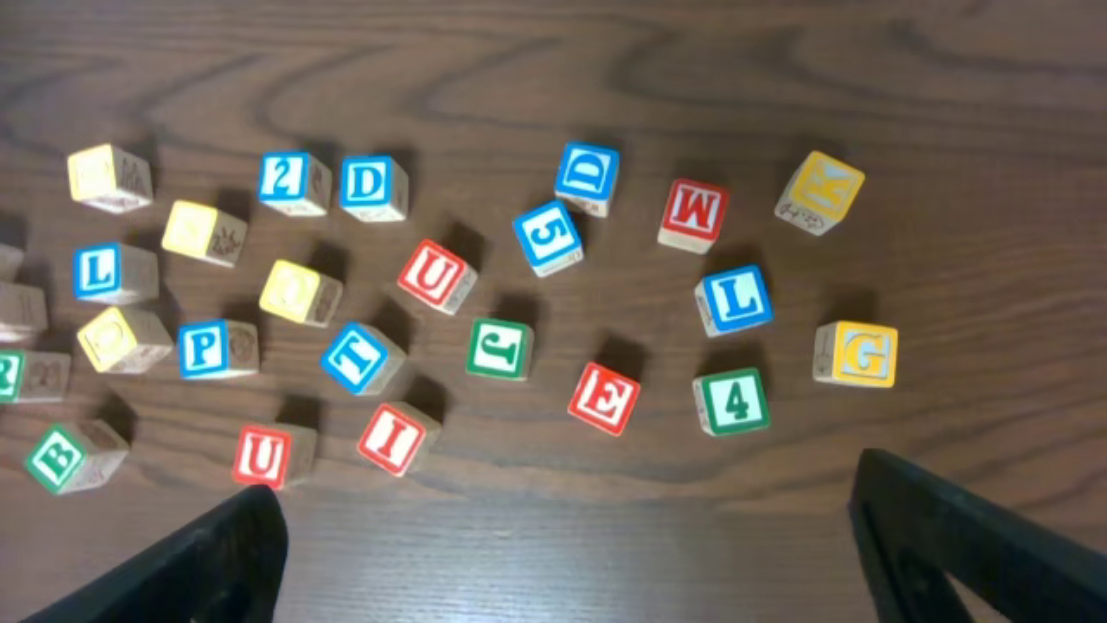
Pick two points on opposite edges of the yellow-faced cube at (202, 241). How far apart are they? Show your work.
True size ≈ 3.1 cm
Opposite edges: (198, 259), (212, 209)
Apparent size = √((212 − 198)² + (259 − 209)²) = 52 px
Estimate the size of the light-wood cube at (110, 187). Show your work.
True size ≈ 4.2 cm
Opposite edges: (105, 144), (114, 211)
Apparent size = √((114 − 105)² + (211 − 144)²) = 68 px
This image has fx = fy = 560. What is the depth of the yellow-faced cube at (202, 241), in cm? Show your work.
Depth = focal length × true size / apparent size = 560 × 3.1 / 52 = 33.4 cm
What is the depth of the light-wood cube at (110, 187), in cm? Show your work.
Depth = focal length × true size / apparent size = 560 × 4.2 / 68 = 34.6 cm
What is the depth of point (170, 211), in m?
0.37
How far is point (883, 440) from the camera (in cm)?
30.4
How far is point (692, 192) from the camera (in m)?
0.30
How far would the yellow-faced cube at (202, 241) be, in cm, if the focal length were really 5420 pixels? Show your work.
Depth = focal length × true size / apparent size = 5420 × 3.1 / 52 = 323.1 cm
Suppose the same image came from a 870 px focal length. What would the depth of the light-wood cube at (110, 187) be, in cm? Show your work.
Depth = focal length × true size / apparent size = 870 × 4.2 / 68 = 53.7 cm
